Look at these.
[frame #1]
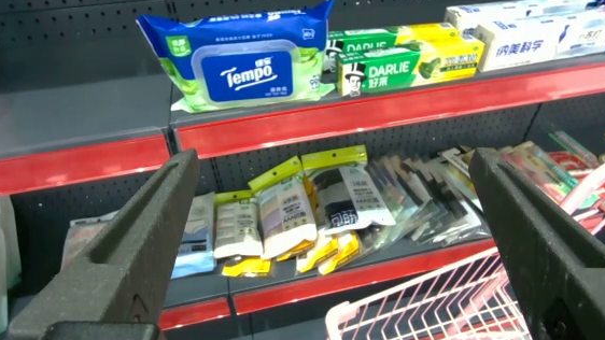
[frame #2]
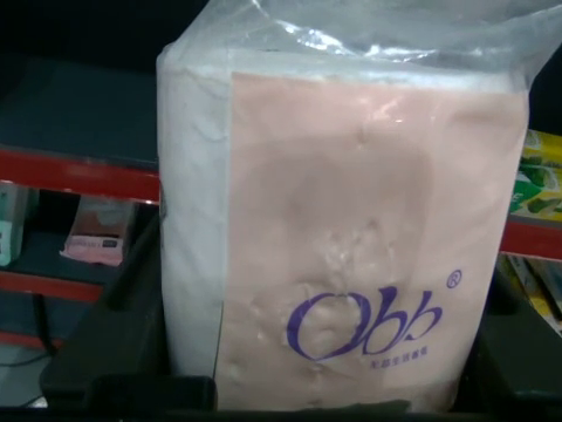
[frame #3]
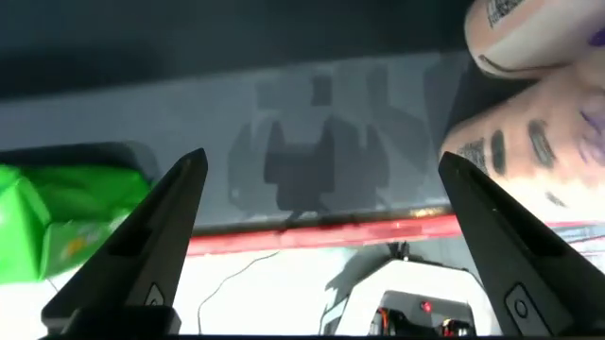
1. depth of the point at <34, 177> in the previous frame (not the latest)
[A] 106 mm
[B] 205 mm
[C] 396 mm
C
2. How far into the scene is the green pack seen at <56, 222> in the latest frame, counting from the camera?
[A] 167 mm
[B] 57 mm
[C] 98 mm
A
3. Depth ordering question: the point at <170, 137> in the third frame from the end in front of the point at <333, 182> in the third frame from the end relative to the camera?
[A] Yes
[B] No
A
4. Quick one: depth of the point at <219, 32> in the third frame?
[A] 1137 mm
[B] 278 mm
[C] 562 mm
B
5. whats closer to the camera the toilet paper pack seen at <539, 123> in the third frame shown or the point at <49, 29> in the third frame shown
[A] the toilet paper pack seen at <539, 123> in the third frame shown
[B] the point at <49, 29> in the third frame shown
A
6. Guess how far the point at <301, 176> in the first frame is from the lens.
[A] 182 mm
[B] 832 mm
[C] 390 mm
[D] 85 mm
B
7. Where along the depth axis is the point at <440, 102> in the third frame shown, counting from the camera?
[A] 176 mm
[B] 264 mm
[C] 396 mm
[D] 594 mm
B
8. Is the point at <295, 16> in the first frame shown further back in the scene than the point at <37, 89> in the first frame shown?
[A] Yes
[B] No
B
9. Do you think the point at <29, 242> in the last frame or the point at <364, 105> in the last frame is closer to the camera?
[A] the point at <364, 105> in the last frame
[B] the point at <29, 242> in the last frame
B
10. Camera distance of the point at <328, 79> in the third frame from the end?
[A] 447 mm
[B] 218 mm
A
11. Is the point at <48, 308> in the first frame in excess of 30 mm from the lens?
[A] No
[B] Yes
B
